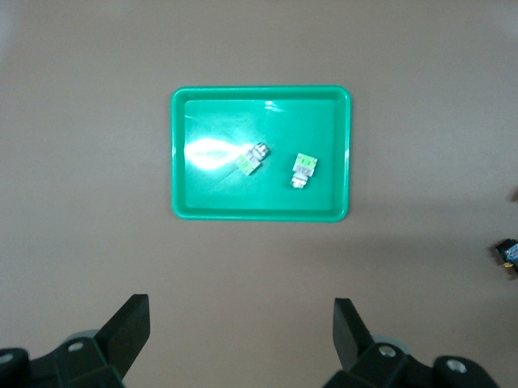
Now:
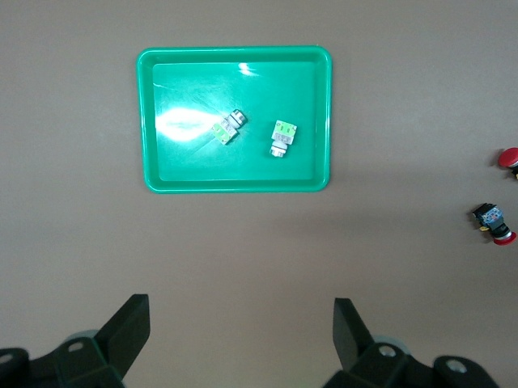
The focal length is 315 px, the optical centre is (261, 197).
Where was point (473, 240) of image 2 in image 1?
[496, 276]
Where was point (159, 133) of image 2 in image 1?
[187, 163]
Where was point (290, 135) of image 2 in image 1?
[310, 167]
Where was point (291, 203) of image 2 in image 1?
[311, 232]
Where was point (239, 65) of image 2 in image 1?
[265, 103]
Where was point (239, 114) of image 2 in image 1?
[263, 147]
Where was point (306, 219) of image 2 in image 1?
[325, 249]
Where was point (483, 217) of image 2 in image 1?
[506, 252]
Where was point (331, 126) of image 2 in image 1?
[350, 160]
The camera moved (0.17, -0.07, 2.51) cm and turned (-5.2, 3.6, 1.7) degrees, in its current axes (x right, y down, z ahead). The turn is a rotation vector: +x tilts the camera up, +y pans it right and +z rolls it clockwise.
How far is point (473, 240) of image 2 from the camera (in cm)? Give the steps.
In image 1: (496, 276)
Lens distortion: small
Corrected for the turn = (496, 276) rotated by (5.2, -3.6, -1.7) degrees = (465, 237)
Parallax in x = 465 - 473 = -8 px, too small to triangulate
Depth by eye ≈ 62.1 cm
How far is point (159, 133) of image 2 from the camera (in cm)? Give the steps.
In image 1: (187, 163)
Lens distortion: small
Corrected for the turn = (187, 163) rotated by (5.2, -3.6, -1.7) degrees = (163, 135)
Parallax in x = 163 - 159 = 4 px, too small to triangulate
Depth by eye ≈ 58.0 cm
